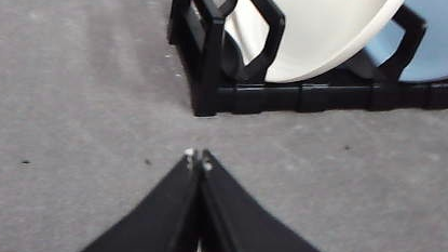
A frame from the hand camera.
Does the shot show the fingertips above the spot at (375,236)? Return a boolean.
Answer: True
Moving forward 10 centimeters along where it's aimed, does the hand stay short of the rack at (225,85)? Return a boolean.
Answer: True
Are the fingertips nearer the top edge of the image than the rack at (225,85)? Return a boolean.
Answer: False
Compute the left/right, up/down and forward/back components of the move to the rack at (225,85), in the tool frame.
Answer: Right: 2.0 centimeters / down: 7.0 centimeters / forward: 22.5 centimeters
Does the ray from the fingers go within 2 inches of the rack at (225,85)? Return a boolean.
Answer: False
